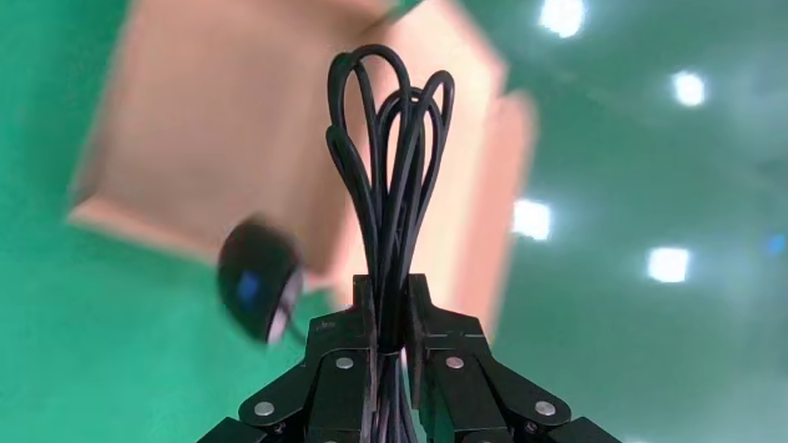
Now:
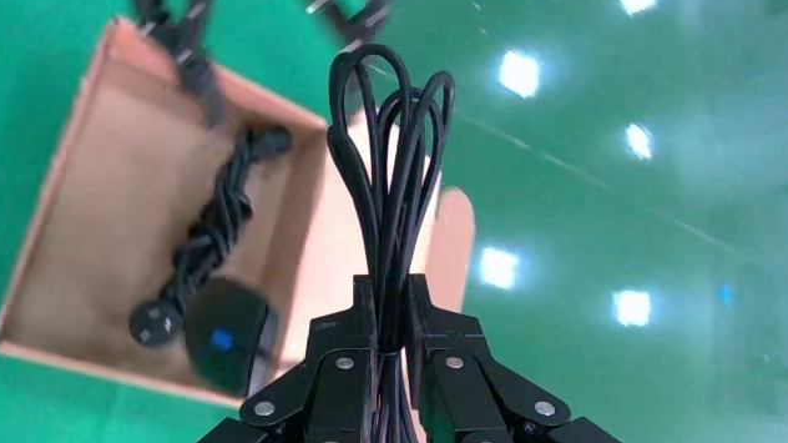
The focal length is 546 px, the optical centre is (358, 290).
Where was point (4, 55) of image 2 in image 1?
out of view
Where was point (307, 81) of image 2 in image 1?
out of view
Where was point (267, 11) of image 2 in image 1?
out of view
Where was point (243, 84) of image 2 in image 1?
out of view
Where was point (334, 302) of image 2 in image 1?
hidden
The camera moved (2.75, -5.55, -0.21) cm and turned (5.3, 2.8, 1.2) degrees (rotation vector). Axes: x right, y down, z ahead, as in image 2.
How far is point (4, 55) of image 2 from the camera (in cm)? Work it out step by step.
Match in image 1: out of view, so can't triangulate
Estimated depth ≈ 33.3 cm
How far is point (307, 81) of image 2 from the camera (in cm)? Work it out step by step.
Match in image 1: out of view, so can't triangulate
Estimated depth ≈ 44.3 cm
